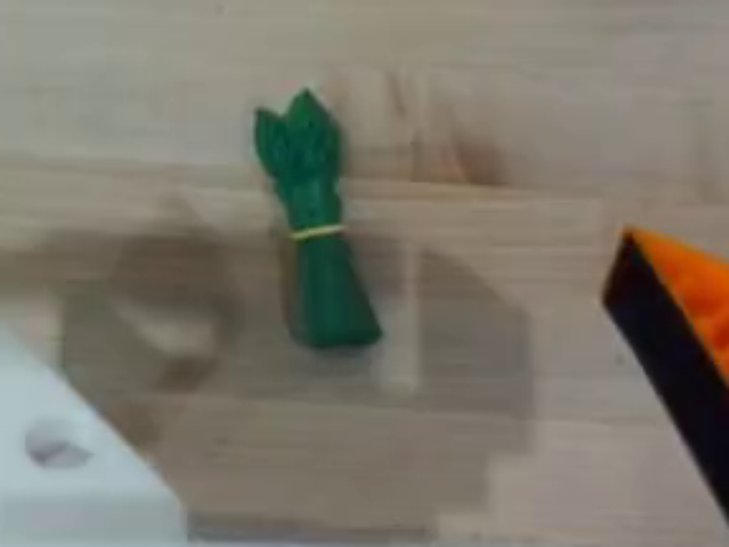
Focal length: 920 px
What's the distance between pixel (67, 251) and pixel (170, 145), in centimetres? Straight line: 6.0 cm.
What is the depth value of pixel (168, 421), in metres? 0.357 m from the camera.
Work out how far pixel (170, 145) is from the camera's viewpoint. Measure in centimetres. Around 36.5 cm.
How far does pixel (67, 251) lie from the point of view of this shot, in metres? I'd say 0.352 m.
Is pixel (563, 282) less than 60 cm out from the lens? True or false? True
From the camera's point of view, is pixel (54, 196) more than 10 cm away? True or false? True
